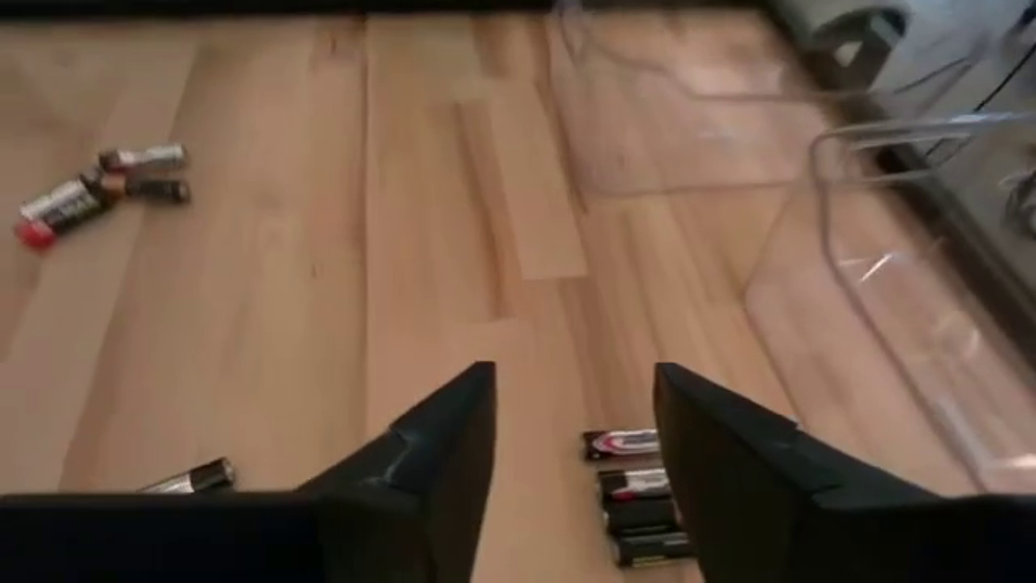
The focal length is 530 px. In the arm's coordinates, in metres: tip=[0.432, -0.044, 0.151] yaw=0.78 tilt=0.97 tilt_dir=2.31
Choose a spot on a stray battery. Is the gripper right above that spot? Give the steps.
Stray battery: at (624, 485)
Going straight down, the gripper lands at: (527, 535)
Error right in the image ≈ 0.045 m
Error up in the image ≈ 0.020 m
Image right, in the arm's axes = (cos(yaw), sin(yaw)) = (cos(0.78), sin(0.78)) = (0.711, 0.703)
Image up, in the arm's axes = (-sin(yaw), cos(yaw)) = (-0.703, 0.711)
Move = error right × image right + error up × image up = 0.045 × (0.711, 0.703) + 0.020 × (-0.703, 0.711) = (0.018, 0.046) m
Goal = tip + move = (0.432, -0.044) + (0.018, 0.046) = (0.450, 0.002) m
Length of the move = √(0.018² + 0.046²) = 0.049 m
Lined up (within 0.02 m)? 0.049 ≥ 0.02, so no
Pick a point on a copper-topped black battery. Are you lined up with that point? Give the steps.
Copper-topped black battery: at (653, 549)
Going straight down, the gripper lands at: (527, 535)
Error right in the image ≈ 0.056 m
Error up in the image ≈ -0.007 m
Image right, in the arm's axes = (cos(yaw), sin(yaw)) = (cos(0.78), sin(0.78)) = (0.711, 0.703)
Image up, in the arm's axes = (-sin(yaw), cos(yaw)) = (-0.703, 0.711)
Move = error right × image right + error up × image up = 0.056 × (0.711, 0.703) + (-0.007) × (-0.703, 0.711) = (0.045, 0.034) m
Goal = tip + move = (0.432, -0.044) + (0.045, 0.034) = (0.477, -0.010) m
Length of the move = √(0.045² + 0.034²) = 0.056 m
Lined up (within 0.02 m)? 0.056 ≥ 0.02, so no
